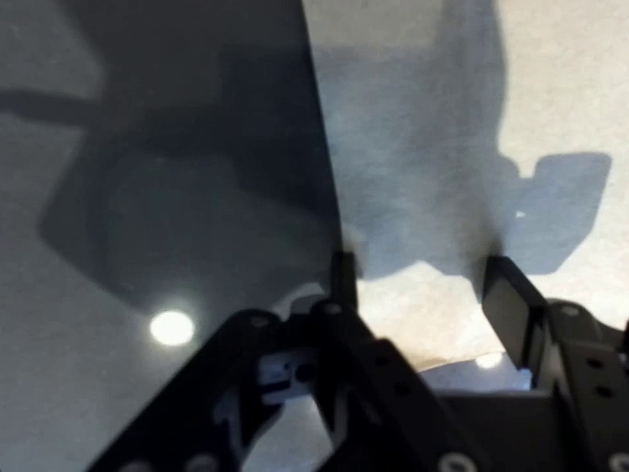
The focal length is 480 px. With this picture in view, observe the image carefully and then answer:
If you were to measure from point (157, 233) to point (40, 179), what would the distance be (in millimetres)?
37

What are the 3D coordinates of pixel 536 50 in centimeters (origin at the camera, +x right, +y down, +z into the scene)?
(6.6, -5.5, 13.9)

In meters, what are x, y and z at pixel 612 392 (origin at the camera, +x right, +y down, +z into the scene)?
(0.055, 0.029, 0.086)

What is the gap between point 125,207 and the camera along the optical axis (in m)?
0.16

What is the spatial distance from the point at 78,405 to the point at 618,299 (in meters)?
0.21

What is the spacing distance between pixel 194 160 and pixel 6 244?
0.07 metres

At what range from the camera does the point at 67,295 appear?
17.0 cm

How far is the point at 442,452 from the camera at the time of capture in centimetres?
7.0

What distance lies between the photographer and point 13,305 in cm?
17.0

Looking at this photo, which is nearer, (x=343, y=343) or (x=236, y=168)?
(x=343, y=343)

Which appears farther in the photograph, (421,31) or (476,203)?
(476,203)

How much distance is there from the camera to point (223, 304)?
175 millimetres

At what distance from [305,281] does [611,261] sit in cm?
11.4

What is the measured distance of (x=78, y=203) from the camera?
15.5 cm

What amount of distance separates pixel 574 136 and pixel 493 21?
47 mm

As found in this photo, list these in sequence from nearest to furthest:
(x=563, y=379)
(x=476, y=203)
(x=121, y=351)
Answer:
(x=563, y=379)
(x=476, y=203)
(x=121, y=351)

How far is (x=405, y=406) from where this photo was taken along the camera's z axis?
0.08 metres

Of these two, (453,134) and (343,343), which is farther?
(453,134)

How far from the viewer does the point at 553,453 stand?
0.08 meters

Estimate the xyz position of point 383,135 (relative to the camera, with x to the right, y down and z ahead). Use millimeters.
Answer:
(22, -31, 149)

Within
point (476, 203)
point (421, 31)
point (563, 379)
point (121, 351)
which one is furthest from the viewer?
point (121, 351)

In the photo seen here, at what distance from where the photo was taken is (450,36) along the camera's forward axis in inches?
5.38
